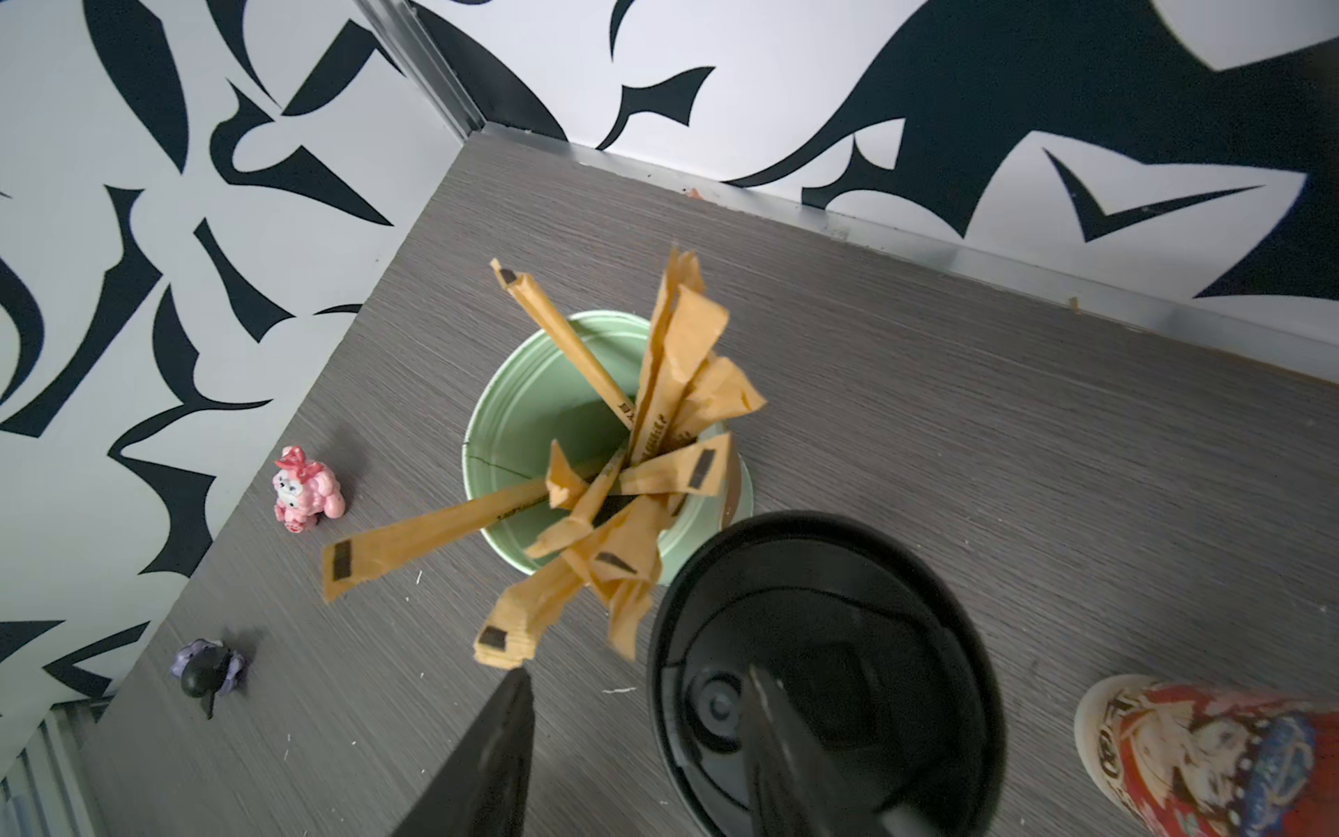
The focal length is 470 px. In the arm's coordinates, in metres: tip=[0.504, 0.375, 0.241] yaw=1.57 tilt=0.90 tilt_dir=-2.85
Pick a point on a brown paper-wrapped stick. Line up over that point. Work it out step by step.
Brown paper-wrapped stick: pixel (518, 283)
Going straight down, the gripper lands at: (687, 676)
Error right in the image ≈ -0.064 m
Error up in the image ≈ 0.128 m
Image right, in the arm's axes = (cos(yaw), sin(yaw)) = (cos(1.57), sin(1.57)) = (0.001, 1.000)
Image up, in the arm's axes = (-sin(yaw), cos(yaw)) = (-1.000, 0.001)
Move = error right × image right + error up × image up = -0.064 × (0.001, 1.000) + 0.128 × (-1.000, 0.001) = (-0.128, -0.064) m
Target = tip + move = (0.504, 0.375) + (-0.128, -0.064) = (0.376, 0.311) m
Distance to move = √((-0.128)² + (-0.064)²) = 0.143 m
Lined up before moving (within 0.02 m)? 0.143 ≥ 0.02, so no
